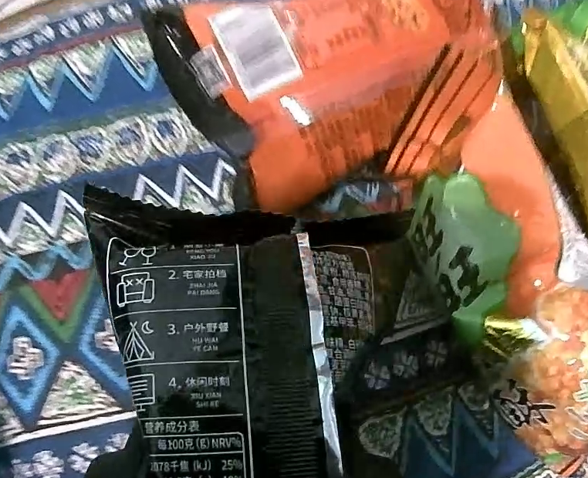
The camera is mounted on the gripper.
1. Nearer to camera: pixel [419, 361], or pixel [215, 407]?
Pixel [215, 407].
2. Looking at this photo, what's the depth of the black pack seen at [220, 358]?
0.094m.
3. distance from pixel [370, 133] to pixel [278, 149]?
0.035m.
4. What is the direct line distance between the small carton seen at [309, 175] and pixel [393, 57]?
No small carton visible.
